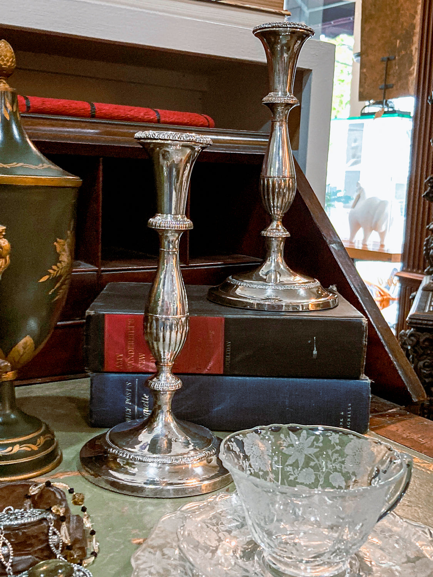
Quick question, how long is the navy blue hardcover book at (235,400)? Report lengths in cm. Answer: ~21.5 centimetres.
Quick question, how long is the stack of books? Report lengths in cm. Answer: ~22.1 centimetres.
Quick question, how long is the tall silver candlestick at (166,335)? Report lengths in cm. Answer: ~25.1 centimetres.
